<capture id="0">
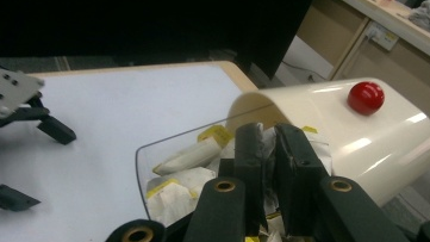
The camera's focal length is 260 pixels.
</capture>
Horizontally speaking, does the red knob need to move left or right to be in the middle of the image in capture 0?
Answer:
left
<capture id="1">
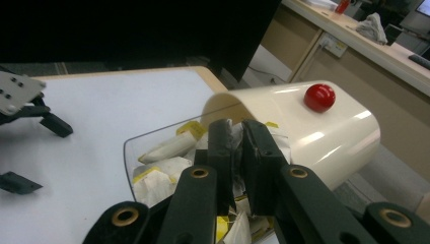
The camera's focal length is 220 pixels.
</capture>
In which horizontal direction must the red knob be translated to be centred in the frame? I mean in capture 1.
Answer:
left
